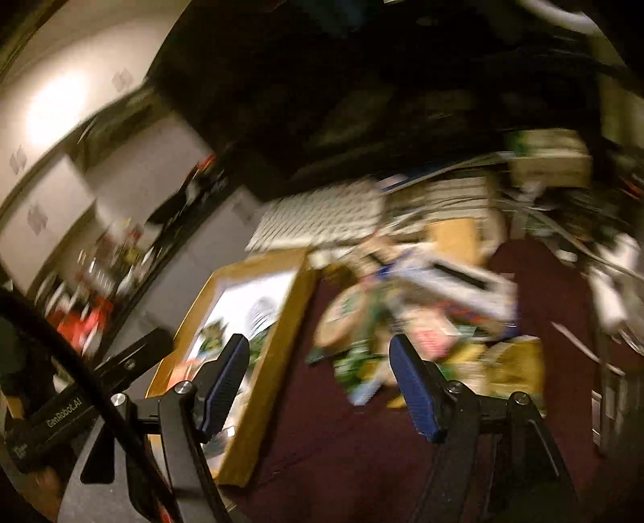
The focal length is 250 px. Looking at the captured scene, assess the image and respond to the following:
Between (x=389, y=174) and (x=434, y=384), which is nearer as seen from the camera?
(x=434, y=384)

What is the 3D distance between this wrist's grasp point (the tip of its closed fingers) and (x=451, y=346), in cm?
9.8

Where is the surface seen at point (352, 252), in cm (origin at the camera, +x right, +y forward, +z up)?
(4.0, 29.6, 2.4)

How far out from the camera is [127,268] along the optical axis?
1046 mm

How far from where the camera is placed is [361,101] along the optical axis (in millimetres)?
276

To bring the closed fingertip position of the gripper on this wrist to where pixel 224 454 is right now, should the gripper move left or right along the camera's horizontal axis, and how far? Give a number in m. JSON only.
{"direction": "left", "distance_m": 0.084}

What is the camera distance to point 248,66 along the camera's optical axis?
0.889ft

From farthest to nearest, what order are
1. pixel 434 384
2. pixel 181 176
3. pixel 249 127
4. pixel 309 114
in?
1. pixel 181 176
2. pixel 249 127
3. pixel 309 114
4. pixel 434 384

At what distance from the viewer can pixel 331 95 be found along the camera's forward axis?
0.28 m

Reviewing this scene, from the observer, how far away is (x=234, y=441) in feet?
0.57

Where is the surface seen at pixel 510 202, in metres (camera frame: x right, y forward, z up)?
(0.224, 0.217, 0.082)

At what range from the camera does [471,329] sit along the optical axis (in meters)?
0.15

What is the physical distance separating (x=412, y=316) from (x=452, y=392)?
0.13 meters

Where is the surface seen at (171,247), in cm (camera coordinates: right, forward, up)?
(-66.8, 98.1, 11.6)

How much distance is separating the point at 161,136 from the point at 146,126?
147mm

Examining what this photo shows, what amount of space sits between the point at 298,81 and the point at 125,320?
1044mm

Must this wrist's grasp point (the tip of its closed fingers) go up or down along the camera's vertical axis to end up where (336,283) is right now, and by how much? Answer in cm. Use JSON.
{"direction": "up", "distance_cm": 2.5}

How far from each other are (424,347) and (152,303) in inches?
42.52

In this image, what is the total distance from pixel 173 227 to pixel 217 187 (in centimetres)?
34.0

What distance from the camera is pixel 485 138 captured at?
23.8cm

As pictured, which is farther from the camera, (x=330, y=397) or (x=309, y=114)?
(x=309, y=114)

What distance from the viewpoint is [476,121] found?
0.23 metres

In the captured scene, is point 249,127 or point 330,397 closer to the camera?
point 330,397

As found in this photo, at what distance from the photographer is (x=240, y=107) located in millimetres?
342

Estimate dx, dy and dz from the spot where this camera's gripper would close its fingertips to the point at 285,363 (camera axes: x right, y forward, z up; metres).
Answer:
(-0.037, 0.129, -0.063)

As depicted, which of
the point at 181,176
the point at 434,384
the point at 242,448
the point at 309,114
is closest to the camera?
the point at 434,384

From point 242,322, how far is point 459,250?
30.7cm
